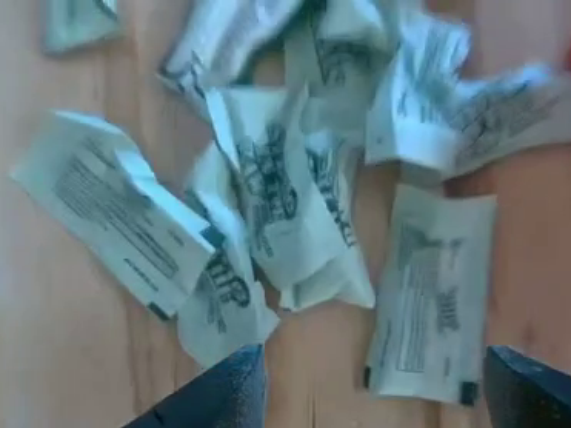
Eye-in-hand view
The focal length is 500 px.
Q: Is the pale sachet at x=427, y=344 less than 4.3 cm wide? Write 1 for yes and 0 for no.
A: 1
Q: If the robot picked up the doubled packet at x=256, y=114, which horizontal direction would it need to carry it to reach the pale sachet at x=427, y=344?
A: right
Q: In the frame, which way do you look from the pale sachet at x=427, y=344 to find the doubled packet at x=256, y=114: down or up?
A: up
